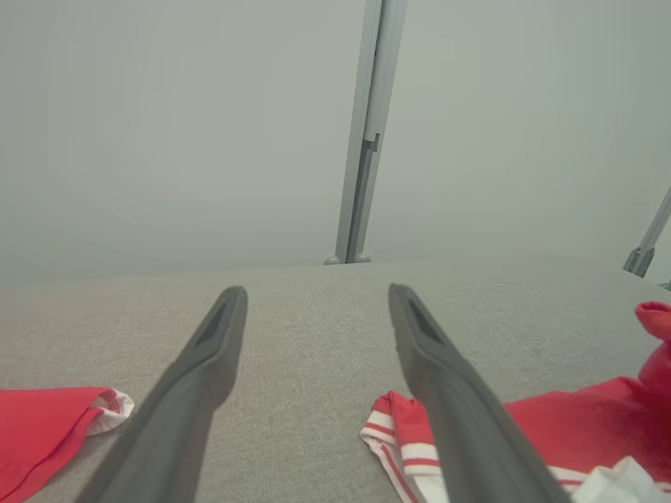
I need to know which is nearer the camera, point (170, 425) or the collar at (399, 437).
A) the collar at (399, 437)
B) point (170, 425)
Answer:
B
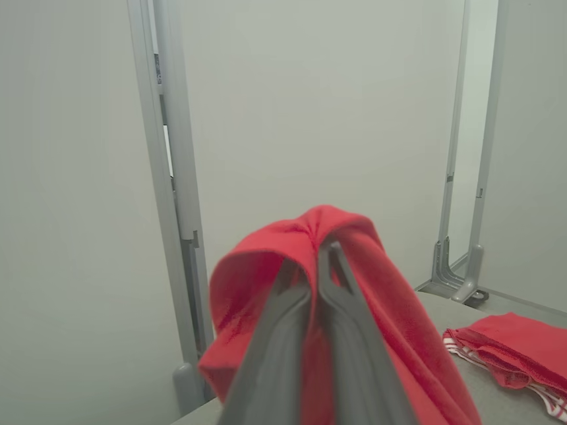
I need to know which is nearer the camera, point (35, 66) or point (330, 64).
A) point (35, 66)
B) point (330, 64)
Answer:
A
